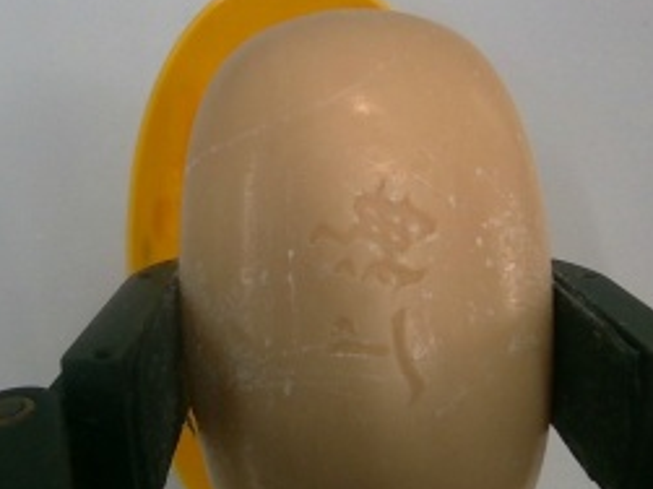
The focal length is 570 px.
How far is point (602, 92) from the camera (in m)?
0.169
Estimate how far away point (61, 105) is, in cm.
16.7
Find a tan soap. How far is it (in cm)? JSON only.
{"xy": [365, 256], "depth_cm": 6.6}
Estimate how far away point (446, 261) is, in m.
0.067
